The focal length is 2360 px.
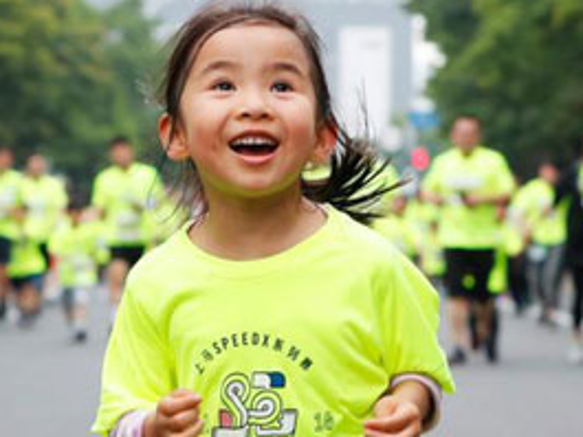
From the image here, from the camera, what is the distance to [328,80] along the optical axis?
80.0 inches

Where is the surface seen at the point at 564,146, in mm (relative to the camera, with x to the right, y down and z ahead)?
(6879, -1833, 59470)

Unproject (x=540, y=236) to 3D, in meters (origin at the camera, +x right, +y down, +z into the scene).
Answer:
(3.06, 0.22, 29.04)

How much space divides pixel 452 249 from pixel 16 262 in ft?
34.8

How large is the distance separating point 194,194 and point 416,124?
5507 centimetres

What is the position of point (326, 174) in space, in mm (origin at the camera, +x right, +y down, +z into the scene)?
(34, -43, 2307)

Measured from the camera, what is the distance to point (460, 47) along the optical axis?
67.0 meters

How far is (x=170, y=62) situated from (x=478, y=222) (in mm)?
16683

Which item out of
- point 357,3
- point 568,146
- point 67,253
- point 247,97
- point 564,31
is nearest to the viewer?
point 247,97

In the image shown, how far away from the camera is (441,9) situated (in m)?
65.7

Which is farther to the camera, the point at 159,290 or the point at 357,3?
the point at 357,3

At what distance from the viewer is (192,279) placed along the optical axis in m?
2.13

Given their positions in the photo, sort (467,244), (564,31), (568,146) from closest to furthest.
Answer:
(467,244)
(564,31)
(568,146)

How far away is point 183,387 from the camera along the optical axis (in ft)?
6.88

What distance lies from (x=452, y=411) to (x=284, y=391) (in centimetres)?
1265

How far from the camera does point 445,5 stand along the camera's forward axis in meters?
65.7

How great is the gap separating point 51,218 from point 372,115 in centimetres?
2627

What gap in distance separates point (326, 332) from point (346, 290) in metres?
0.06

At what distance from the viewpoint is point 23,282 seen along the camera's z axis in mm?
28907

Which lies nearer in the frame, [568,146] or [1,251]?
[1,251]

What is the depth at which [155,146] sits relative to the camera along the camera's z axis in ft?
6.93

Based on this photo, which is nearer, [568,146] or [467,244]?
[467,244]

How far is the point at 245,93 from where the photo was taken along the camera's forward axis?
1947 millimetres
